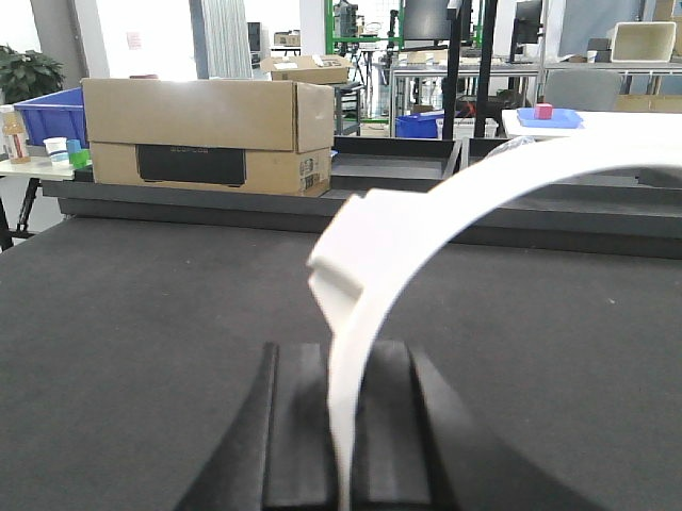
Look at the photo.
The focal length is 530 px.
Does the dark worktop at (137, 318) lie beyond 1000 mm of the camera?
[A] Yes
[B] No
B
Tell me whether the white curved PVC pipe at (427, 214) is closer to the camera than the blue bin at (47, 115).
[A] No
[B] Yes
B
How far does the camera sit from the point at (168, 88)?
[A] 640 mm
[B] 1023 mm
B
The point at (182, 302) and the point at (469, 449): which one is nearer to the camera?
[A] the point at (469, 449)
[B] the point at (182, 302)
A
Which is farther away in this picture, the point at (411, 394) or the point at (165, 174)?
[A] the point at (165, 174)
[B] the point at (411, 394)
A
